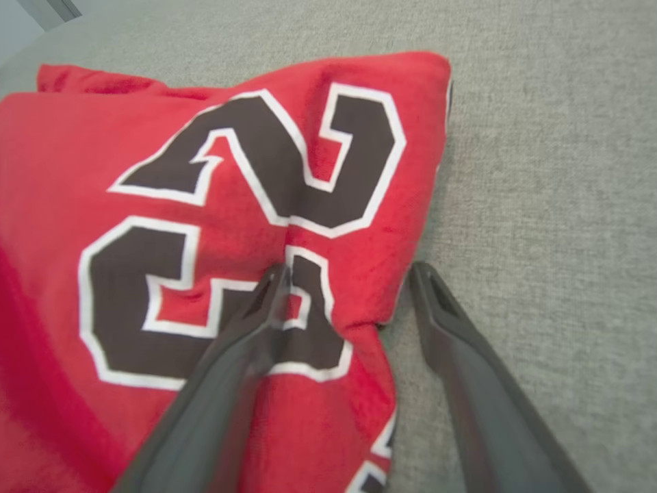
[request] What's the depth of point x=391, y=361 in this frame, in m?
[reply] 0.092 metres
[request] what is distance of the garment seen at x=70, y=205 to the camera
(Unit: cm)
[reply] 9.8 centimetres
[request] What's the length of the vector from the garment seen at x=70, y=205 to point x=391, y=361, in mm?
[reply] 102 millimetres
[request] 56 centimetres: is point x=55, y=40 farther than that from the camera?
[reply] no
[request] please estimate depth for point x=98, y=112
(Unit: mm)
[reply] 122 millimetres
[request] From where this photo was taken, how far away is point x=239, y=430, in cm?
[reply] 7.1 centimetres
